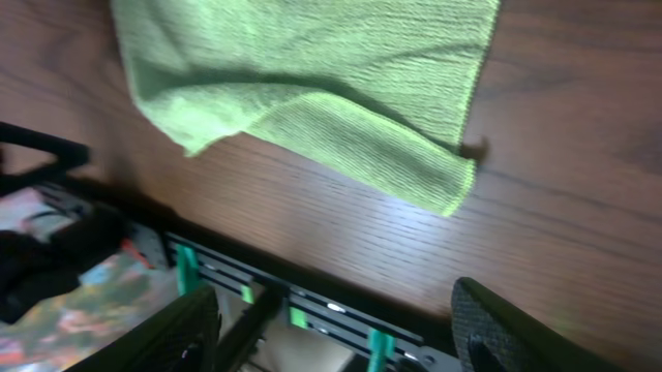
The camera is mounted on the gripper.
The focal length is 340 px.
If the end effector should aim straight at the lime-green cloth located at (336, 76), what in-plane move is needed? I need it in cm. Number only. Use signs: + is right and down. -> (0.5, -4.3)
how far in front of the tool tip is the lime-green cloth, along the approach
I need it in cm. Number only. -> 16.3
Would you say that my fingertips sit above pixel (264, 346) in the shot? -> yes
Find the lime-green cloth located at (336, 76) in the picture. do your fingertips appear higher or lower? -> lower
